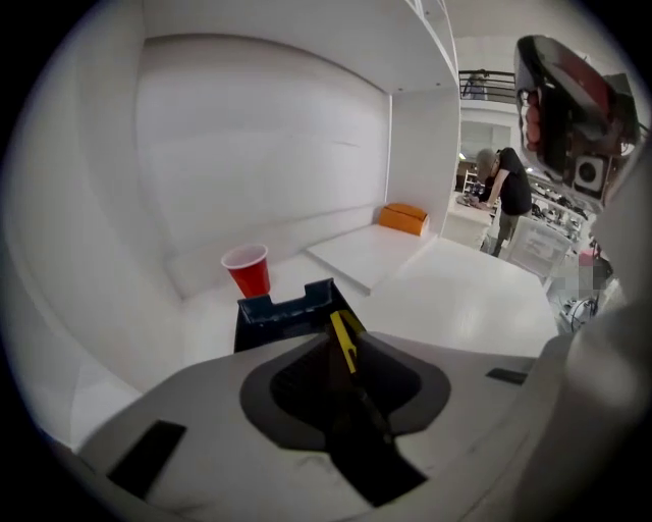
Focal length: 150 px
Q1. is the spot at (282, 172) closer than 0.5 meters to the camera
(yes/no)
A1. yes

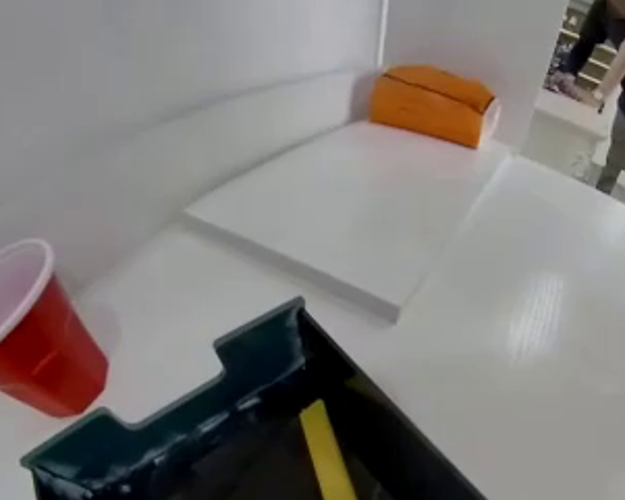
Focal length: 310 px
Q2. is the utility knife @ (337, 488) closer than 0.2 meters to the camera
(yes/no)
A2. yes

